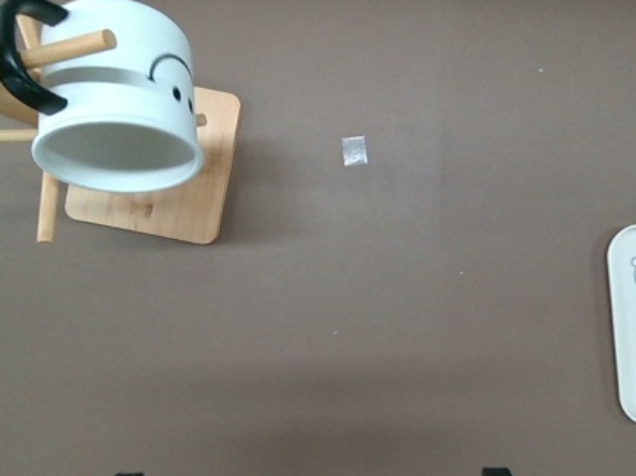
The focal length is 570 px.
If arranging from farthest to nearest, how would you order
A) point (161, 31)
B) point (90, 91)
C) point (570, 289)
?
point (570, 289) > point (161, 31) > point (90, 91)

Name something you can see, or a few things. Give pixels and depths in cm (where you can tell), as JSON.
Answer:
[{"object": "tiny scrap", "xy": [352, 153], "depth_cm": 60.6}, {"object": "cup", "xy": [116, 109], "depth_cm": 30.9}, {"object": "rack", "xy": [160, 196]}]

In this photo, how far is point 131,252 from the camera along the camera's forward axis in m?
0.61

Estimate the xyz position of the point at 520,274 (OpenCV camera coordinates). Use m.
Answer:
(0.218, 0.039, 0.595)

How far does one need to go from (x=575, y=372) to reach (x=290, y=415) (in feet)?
1.02

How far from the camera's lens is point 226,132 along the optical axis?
1.978ft

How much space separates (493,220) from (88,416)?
481 millimetres

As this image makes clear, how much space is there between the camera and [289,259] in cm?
60.6

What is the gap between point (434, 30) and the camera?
60.5 cm

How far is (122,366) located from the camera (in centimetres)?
61.1

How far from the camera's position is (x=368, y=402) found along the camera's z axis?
1.965 ft

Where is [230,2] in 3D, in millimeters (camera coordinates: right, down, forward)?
(-91, -247, 615)

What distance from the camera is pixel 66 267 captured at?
0.62 meters

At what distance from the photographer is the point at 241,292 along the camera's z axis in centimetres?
60.7

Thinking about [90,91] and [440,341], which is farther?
[440,341]

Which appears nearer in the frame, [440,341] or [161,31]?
[161,31]

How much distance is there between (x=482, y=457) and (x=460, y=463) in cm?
2.5

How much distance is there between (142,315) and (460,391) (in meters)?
0.35
